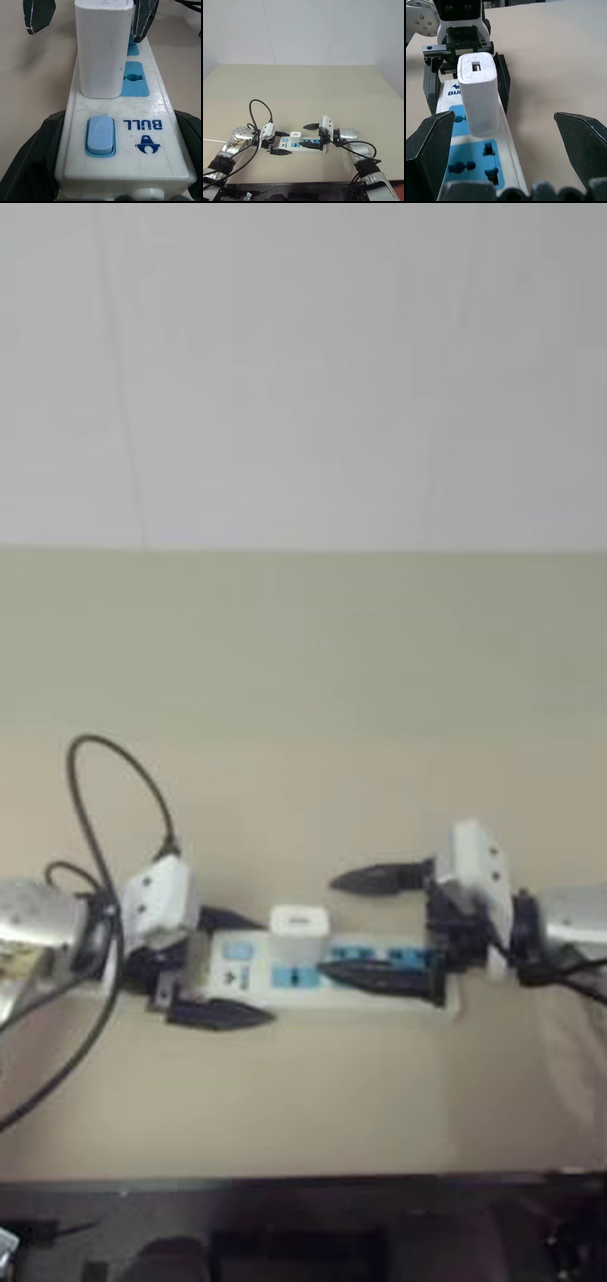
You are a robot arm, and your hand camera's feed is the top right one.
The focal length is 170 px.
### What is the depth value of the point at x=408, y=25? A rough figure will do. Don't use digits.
twenty-four centimetres

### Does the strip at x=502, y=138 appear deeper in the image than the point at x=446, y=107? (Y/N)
N

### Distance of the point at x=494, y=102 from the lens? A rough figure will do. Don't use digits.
ten centimetres

